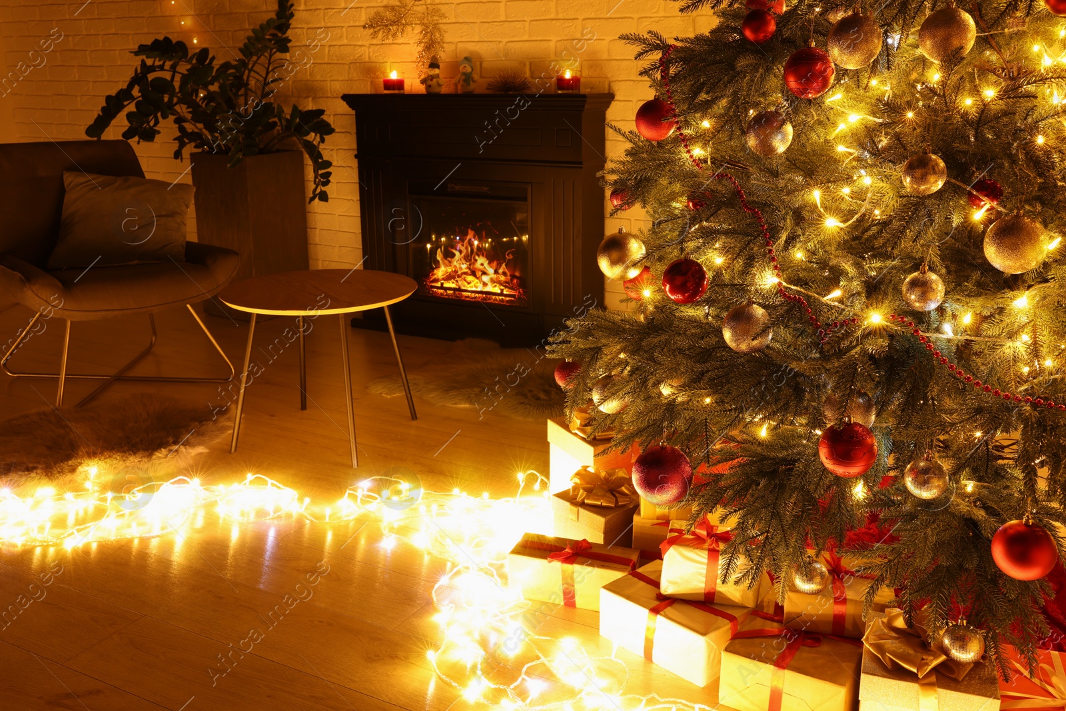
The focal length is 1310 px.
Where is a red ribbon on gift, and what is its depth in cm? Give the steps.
Pixel: (712, 551)
Edges: (694, 526), (713, 602)
Apparent size = √((713 - 694)² + (602 - 526)²) = 78 px
True size ≈ 12.8 cm
Depth = focal length · true size / apparent size = 1310 · 12.8 / 78 = 215.0 cm
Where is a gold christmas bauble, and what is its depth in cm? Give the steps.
Pixel: (1015, 244)
Edges: (985, 250), (1045, 236)
Apparent size = √((1045 - 985)² + (250 - 236)²) = 62 px
True size ≈ 7.7 cm
Depth = focal length · true size / apparent size = 1310 · 7.7 / 62 = 162.7 cm
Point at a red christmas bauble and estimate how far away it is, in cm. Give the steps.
Pixel: (1025, 550)
Edges: (993, 536), (1055, 563)
Apparent size = √((1055 - 993)² + (563 - 536)²) = 68 px
True size ≈ 8.5 cm
Depth = focal length · true size / apparent size = 1310 · 8.5 / 68 = 163.8 cm
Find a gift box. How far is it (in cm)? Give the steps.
Pixel: (667, 625)
Edges: (600, 594), (721, 650)
Apparent size = √((721 - 600)² + (650 - 594)²) = 133 px
True size ≈ 21.4 cm
Depth = focal length · true size / apparent size = 1310 · 21.4 / 133 = 210.8 cm
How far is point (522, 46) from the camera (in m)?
3.88
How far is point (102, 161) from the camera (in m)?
3.65
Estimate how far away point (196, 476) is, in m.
2.85
